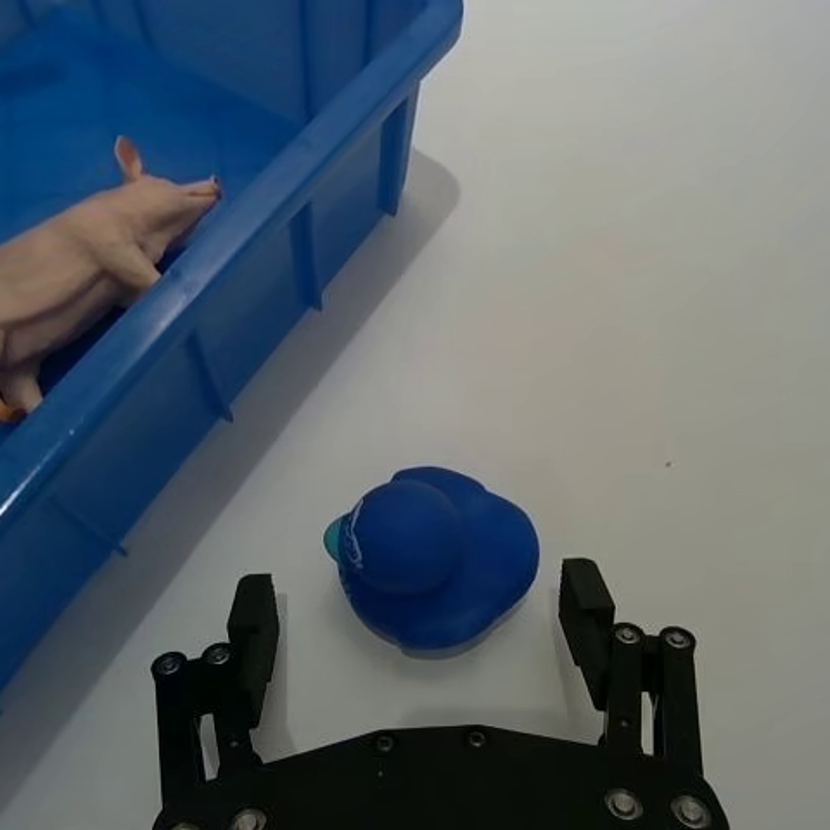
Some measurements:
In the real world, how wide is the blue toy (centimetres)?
4.7
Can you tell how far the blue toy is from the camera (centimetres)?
15.5
